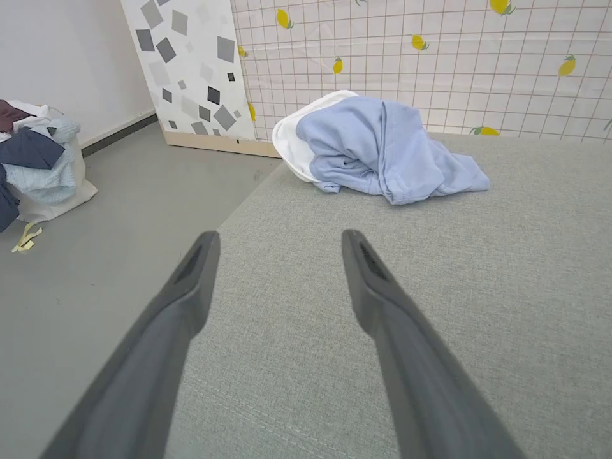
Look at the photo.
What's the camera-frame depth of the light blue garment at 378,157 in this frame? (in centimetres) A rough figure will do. Approx. 38 centimetres
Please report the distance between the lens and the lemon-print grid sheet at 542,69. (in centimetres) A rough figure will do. Approx. 76 centimetres
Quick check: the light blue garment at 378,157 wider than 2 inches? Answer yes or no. Yes
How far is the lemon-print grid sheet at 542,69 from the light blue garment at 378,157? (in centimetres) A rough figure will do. Approx. 74 centimetres
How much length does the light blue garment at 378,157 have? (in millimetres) Approx. 222 millimetres
